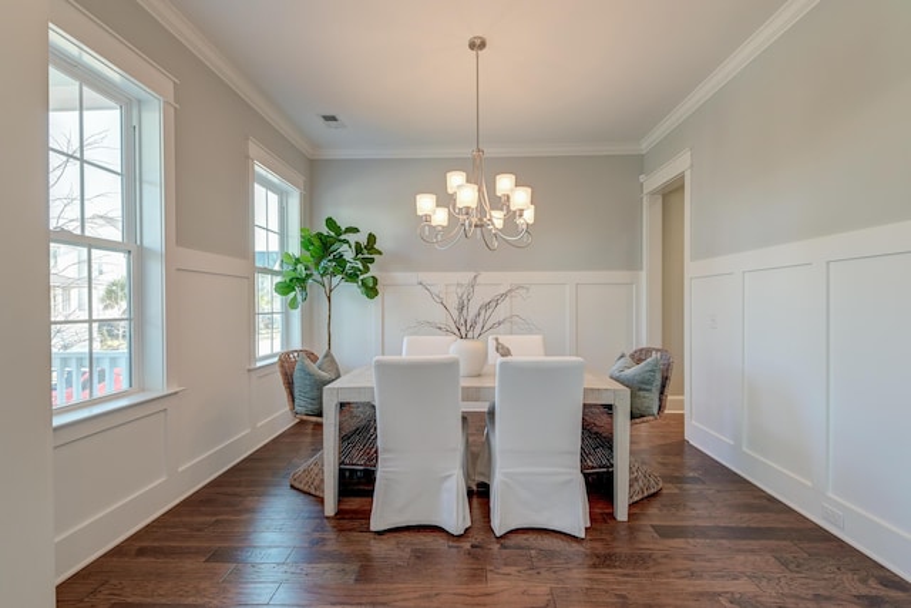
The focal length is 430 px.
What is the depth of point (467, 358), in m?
2.768
